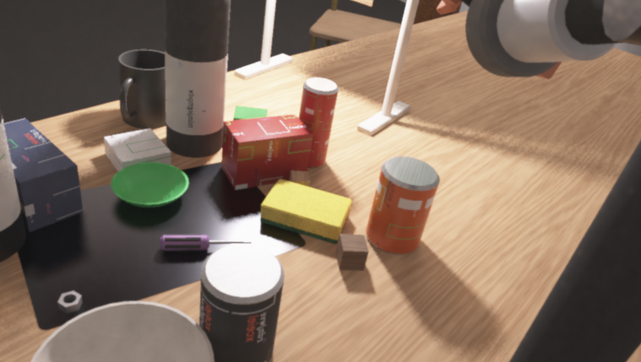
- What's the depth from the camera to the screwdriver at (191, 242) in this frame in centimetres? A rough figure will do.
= 63
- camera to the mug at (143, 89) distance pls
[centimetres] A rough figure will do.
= 82
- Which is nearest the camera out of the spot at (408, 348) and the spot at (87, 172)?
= spot at (408, 348)
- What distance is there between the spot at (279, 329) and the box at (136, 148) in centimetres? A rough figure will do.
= 36
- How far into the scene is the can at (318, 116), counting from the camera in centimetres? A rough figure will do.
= 78
